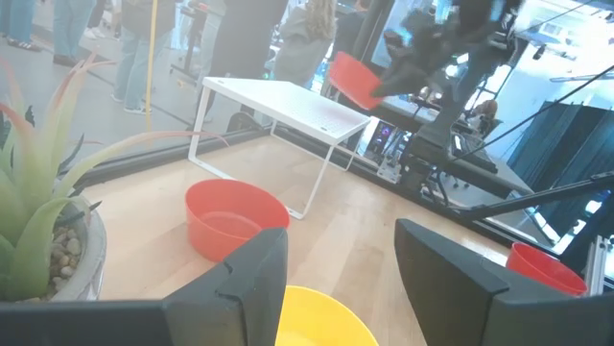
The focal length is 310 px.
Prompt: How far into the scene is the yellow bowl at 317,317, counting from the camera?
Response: It's roughly 26.5 centimetres from the lens.

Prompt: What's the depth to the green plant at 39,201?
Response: It's about 16.6 centimetres away.

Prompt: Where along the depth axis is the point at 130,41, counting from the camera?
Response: 214.4 centimetres.

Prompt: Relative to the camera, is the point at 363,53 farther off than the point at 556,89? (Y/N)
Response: N.

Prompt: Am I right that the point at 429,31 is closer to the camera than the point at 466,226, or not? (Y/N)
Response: Y.

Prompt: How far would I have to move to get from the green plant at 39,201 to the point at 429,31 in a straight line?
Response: Somewhere around 47.9 centimetres.

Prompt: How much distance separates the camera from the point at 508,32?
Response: Roughly 62.9 centimetres.

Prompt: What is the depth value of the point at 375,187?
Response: The point at 375,187 sits about 71.2 centimetres away.

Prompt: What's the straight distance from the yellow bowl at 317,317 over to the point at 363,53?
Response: Straight line: 101.2 centimetres.

